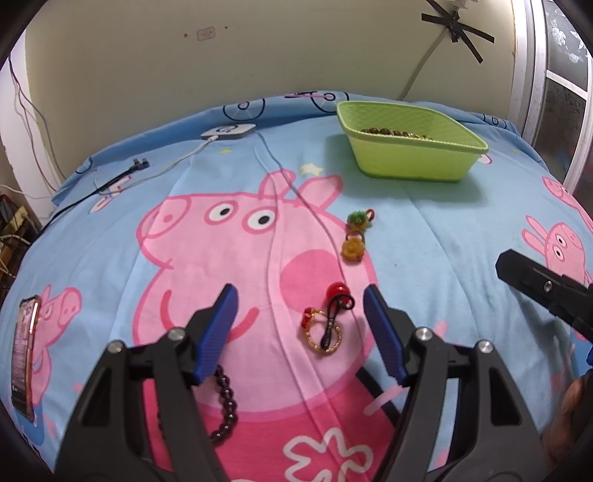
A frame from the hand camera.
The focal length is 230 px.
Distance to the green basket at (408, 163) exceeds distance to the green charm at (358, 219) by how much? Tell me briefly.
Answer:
29 millimetres, approximately.
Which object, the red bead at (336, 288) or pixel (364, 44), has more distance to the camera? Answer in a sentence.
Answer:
Pixel (364, 44) sits farther back.
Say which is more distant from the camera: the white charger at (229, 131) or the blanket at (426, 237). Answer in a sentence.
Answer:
The white charger, it's more distant.
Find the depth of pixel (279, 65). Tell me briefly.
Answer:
327 millimetres or so.
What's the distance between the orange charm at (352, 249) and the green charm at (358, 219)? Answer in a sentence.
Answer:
The distance is about 29 millimetres.
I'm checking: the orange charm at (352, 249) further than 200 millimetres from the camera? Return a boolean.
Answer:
false
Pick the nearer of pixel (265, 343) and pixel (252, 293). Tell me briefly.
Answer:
Should be pixel (265, 343).
